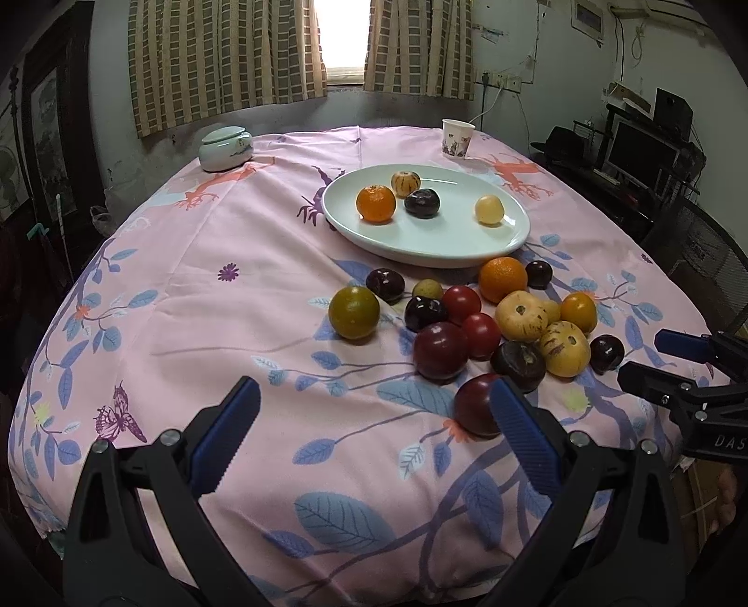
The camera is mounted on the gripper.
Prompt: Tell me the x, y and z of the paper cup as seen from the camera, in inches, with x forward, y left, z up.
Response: (20.1, -6.7, 13.5)

